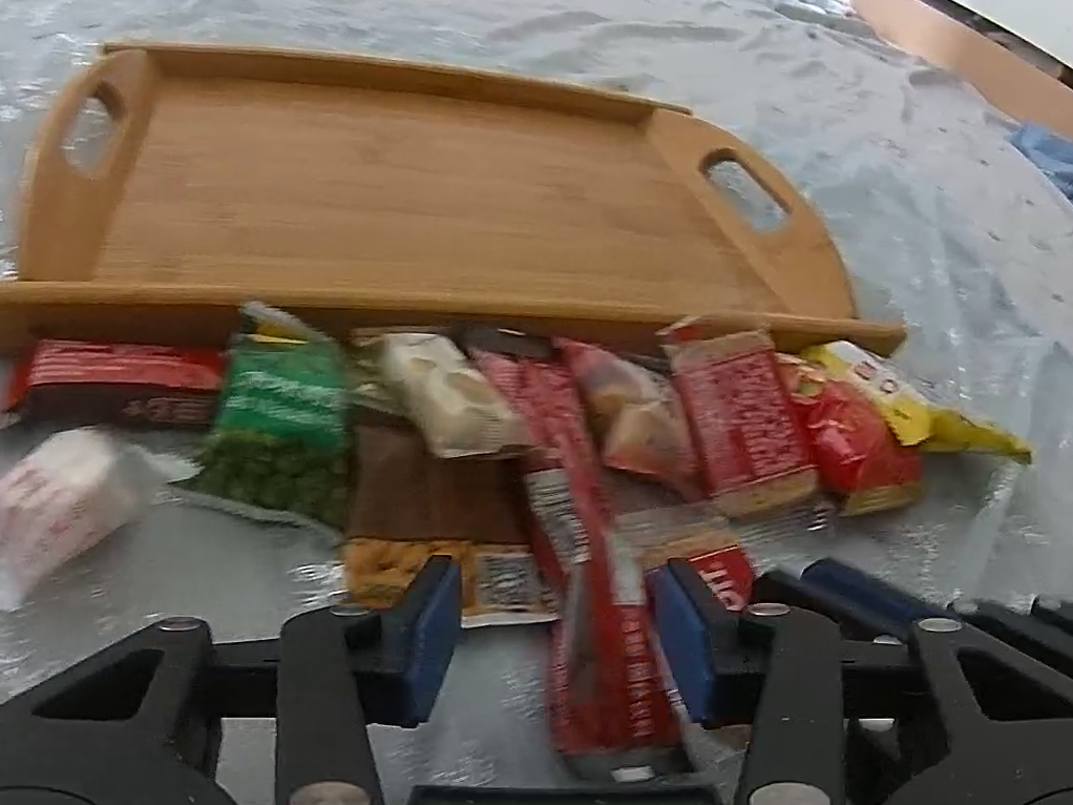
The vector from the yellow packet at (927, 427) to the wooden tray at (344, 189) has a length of 10.2 inches.
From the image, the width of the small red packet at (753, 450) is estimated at 1.4 inches.
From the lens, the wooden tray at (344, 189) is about 13.1 inches away.
